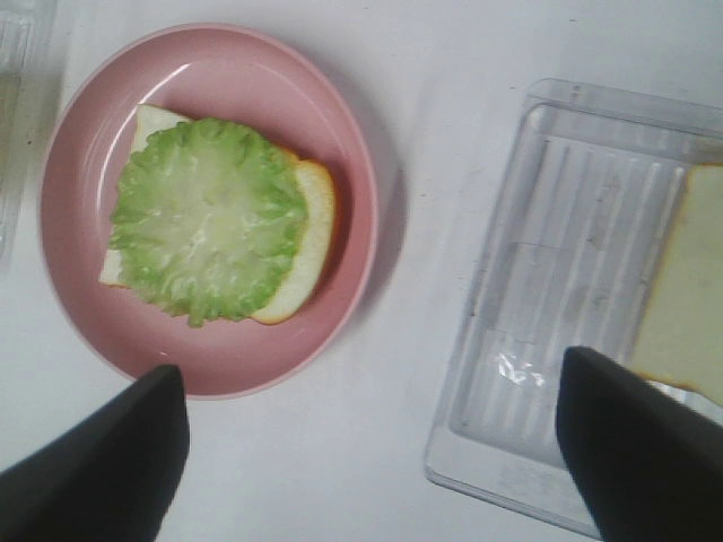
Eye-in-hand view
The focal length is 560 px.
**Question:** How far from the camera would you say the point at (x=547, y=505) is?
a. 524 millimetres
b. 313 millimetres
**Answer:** b

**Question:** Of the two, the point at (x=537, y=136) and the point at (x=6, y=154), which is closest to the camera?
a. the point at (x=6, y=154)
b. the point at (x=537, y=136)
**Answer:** b

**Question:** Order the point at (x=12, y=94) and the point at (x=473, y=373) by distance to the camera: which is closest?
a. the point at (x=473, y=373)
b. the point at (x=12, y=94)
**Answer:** a

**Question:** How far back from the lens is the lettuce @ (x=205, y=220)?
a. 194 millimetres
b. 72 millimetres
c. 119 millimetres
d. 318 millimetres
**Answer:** d

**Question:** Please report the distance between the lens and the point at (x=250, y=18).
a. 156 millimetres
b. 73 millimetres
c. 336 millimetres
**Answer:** c

